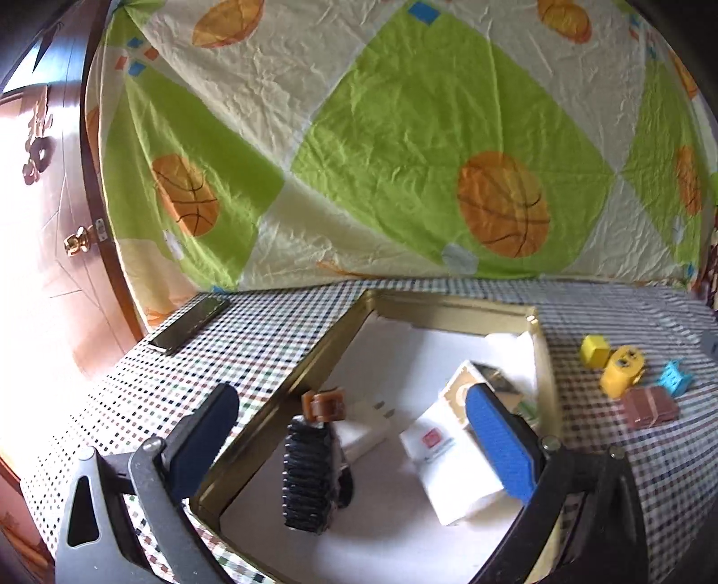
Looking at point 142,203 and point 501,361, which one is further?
point 142,203

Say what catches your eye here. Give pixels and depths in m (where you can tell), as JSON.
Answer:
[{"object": "black comb", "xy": [309, 476], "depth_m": 0.126}, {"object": "brown clip", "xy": [325, 404], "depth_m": 0.138}, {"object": "small yellow cube", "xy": [594, 351]}, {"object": "gold tin tray", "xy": [448, 310], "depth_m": 0.289}, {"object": "yellow face brick", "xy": [621, 369]}, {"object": "blue brick", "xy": [673, 378]}]

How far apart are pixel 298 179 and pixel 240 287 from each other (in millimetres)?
209

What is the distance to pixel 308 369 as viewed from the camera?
0.740 ft

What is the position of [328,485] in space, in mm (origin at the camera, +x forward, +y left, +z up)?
(126, 12, -97)

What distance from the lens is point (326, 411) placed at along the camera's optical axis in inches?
5.40

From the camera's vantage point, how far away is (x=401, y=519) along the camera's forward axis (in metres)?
0.132

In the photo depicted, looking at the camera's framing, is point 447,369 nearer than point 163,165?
Yes

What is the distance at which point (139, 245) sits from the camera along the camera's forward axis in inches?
17.34

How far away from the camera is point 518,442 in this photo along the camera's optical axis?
6.6 cm

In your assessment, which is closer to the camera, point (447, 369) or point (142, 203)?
point (447, 369)

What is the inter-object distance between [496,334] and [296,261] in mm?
317

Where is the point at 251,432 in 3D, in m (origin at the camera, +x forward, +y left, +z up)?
(0.162, 0.067, -0.084)

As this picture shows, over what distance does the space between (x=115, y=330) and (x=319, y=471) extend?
0.750 m

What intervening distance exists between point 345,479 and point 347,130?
1.239ft

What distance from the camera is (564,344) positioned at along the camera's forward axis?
251mm

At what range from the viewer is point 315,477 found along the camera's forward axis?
126 mm

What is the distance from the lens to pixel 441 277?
431 mm
